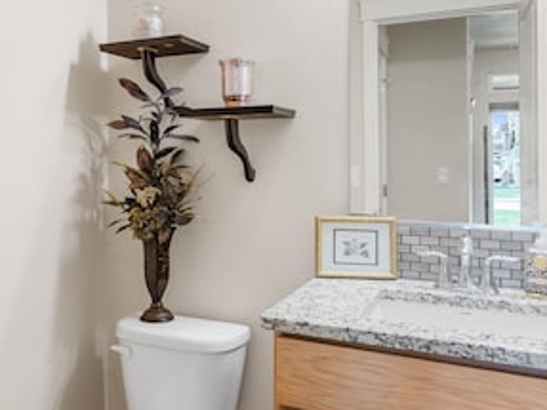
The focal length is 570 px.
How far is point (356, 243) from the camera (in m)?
1.785
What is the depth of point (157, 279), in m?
1.941
